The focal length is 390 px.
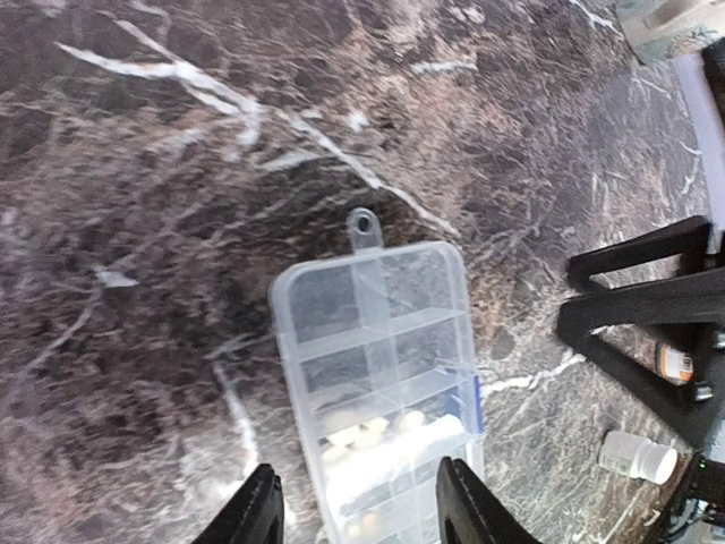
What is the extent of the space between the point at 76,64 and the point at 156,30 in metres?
0.03

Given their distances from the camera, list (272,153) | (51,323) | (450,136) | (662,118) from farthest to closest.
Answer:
(662,118) > (450,136) > (272,153) > (51,323)

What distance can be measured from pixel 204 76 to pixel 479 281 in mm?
136

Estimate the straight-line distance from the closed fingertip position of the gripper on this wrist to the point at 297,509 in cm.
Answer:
5.3

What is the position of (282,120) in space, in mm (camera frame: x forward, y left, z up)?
(126, 24, 53)

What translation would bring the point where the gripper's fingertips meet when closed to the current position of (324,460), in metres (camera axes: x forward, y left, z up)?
(0.036, 0.013, -0.013)

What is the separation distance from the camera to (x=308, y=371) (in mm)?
126

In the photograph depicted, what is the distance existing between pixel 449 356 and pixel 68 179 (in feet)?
0.49

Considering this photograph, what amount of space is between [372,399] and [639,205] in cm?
26.4

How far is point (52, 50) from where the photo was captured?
8.9cm

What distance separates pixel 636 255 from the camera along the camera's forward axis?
0.14 metres

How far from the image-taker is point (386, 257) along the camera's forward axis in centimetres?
13.7

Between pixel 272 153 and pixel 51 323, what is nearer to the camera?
pixel 51 323

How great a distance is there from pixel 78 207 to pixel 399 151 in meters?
0.12

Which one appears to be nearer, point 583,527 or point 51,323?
point 51,323

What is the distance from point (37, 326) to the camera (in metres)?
0.09

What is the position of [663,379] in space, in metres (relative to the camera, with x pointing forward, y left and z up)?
(0.110, -0.117, -0.040)

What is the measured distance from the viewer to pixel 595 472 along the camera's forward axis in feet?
0.72

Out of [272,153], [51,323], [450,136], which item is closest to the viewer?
[51,323]

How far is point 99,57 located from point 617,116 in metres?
0.33

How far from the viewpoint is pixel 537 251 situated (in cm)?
18.2

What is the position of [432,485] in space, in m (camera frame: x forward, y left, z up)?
(0.149, -0.034, -0.092)

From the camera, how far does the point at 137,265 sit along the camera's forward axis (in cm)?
10.6

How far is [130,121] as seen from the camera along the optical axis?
0.10m

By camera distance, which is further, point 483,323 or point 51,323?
point 483,323

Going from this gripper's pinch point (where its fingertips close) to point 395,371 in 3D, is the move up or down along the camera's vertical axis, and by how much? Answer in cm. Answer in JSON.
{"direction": "up", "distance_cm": 1.8}

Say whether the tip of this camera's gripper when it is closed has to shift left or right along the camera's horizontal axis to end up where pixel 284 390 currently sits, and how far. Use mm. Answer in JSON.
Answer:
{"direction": "left", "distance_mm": 25}
